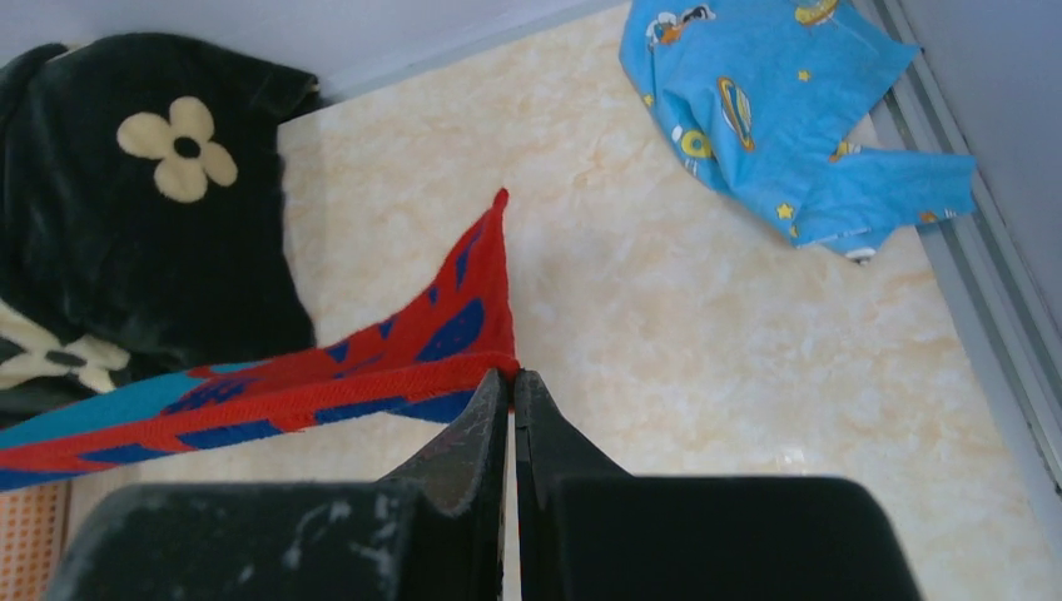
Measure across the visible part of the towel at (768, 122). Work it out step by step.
Real size: about 21.8 cm
Endpoints: (685, 164), (917, 48)
Size in pixels = sqrt((917 - 685)^2 + (164 - 48)^2) = 259 px
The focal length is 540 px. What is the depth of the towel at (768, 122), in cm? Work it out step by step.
Depth = focal length * real size / size in pixels = 540 * 21.8 / 259 = 45.5 cm
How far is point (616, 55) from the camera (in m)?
0.518
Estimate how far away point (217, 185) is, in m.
0.502
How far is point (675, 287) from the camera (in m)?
0.444
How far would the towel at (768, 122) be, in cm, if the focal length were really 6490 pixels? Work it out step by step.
Depth = focal length * real size / size in pixels = 6490 * 21.8 / 259 = 546.3 cm
